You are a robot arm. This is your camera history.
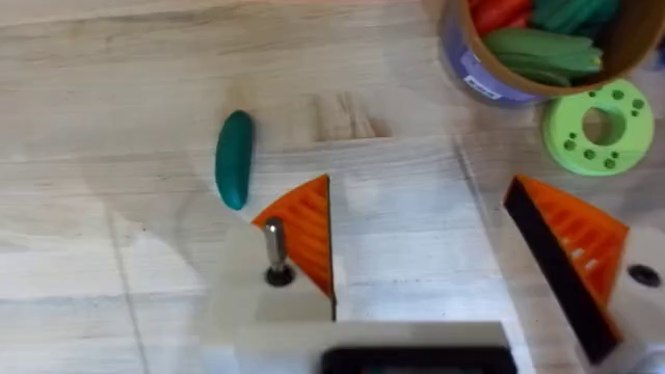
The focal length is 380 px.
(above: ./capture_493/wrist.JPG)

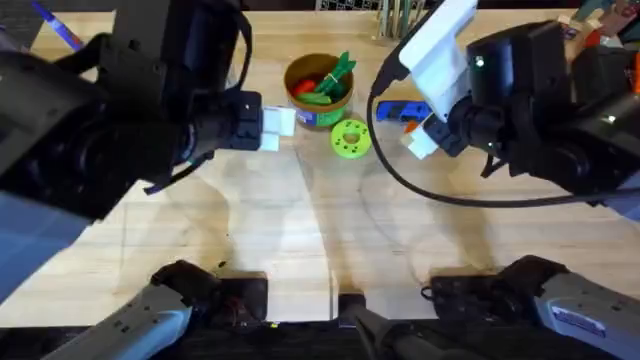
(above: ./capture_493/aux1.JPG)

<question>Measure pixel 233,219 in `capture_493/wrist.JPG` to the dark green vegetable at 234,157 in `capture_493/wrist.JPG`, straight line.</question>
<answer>67 mm</answer>
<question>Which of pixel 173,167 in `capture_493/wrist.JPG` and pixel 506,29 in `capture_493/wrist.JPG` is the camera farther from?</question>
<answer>pixel 173,167 in `capture_493/wrist.JPG`</answer>
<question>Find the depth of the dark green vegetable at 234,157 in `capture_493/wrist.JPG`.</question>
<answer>342 mm</answer>
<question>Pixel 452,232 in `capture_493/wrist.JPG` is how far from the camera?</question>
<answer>362 mm</answer>
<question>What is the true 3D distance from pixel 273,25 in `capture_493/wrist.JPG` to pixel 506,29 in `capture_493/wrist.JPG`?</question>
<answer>224 mm</answer>
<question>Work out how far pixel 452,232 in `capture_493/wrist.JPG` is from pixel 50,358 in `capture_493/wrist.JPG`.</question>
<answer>410 mm</answer>
